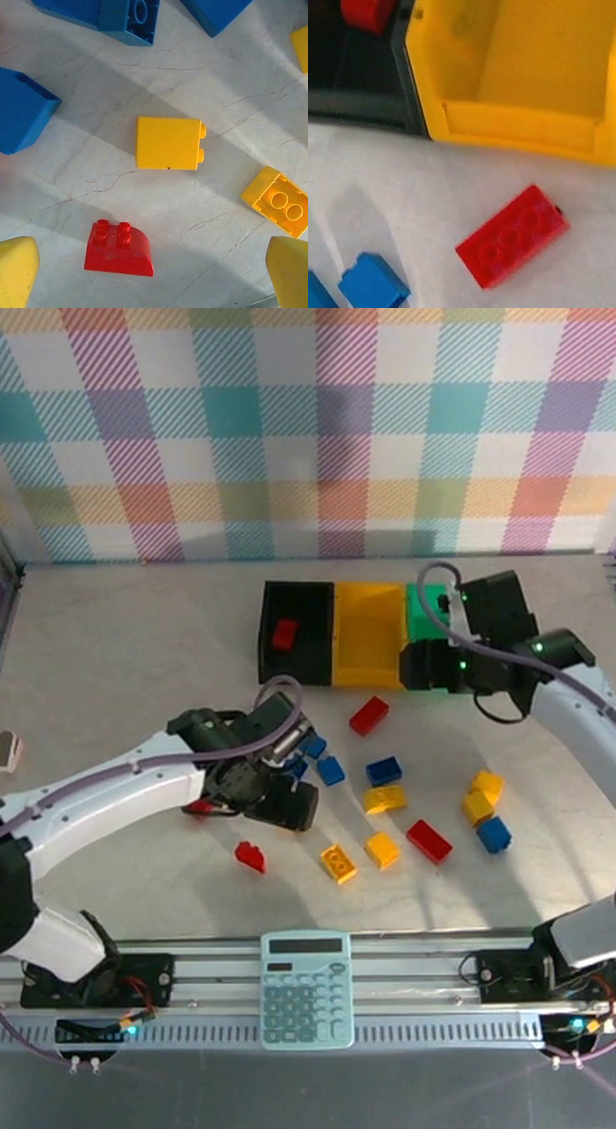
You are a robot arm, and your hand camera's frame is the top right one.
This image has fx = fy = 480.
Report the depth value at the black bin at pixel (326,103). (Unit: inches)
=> 12.6
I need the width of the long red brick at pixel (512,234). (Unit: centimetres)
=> 3.5
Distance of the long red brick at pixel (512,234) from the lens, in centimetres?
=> 28.6
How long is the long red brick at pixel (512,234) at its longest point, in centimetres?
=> 6.4
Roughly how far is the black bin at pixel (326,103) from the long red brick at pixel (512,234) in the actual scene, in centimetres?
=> 15.8
